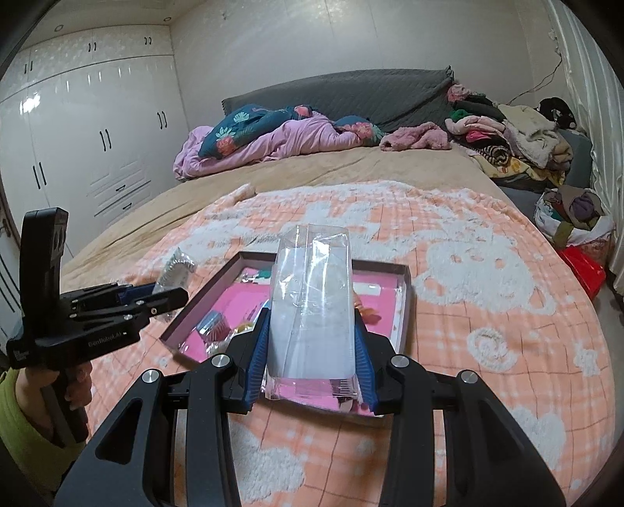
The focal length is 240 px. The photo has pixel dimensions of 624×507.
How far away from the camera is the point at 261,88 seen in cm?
192.3

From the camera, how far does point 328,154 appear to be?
1.32 meters

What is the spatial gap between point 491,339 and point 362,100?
1955 millimetres

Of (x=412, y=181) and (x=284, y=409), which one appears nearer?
(x=284, y=409)

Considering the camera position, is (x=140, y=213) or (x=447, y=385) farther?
(x=140, y=213)

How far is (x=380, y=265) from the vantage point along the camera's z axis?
34.7cm

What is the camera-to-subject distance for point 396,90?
4.859ft

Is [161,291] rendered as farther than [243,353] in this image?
Yes

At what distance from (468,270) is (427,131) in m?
1.26

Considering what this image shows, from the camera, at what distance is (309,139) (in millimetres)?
1349

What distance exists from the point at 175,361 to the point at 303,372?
28.7 cm

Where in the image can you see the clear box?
[312, 312]

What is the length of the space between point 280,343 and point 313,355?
0.051 ft

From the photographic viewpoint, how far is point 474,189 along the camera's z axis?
62.1 centimetres

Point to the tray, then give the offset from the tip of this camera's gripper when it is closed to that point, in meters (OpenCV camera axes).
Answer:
(406, 304), offset (0.121, 0.025, 0.153)

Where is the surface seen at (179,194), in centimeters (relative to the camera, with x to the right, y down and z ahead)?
(-76.3, -36.0, 121.9)

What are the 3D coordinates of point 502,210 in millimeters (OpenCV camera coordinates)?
(499, -118, 463)

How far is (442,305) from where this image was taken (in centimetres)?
29.4

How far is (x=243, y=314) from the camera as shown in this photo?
13.71 inches
